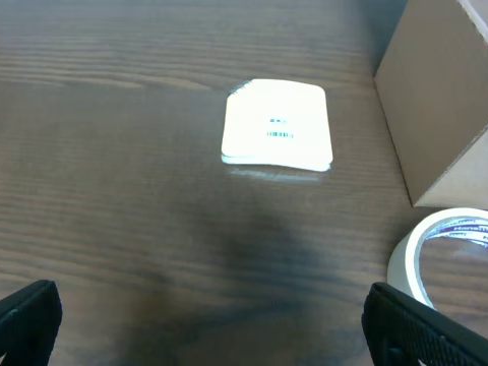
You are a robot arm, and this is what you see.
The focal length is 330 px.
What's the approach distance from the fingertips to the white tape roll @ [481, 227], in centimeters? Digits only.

9.1

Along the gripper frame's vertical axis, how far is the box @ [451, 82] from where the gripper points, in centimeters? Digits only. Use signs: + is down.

-4.3

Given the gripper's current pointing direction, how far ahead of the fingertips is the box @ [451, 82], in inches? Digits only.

4.6

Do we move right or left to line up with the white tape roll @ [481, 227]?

right

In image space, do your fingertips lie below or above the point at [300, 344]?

above

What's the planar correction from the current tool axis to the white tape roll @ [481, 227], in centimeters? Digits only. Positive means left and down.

[-16.1, 3.5]

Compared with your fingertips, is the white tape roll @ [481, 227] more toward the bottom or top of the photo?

top

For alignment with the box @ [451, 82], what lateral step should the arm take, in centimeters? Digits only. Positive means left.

-13.5

